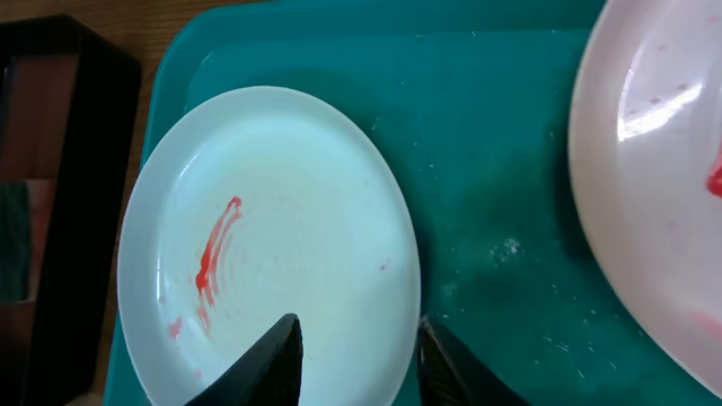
Q: How far back from the lens is the point at <261, 98>? Reply in plain English.
A: Close to 0.189 meters.
Q: Checking: how far is the point at <531, 298> from my camera right now? Reply in plain English.
A: 0.147 meters or so.
Q: Please report the distance between the lens and the point at <598, 190>. Reply in plain English.
A: The point at <598, 190> sits about 0.127 meters away.
Q: Compute the depth of the point at <652, 303> in camera coordinates. Reply in plain English.
A: 0.118 meters, roughly.
Q: Tell me the distance from the viewpoint to the point at <442, 95>. Reply in plain English.
A: Somewhere near 0.167 meters.
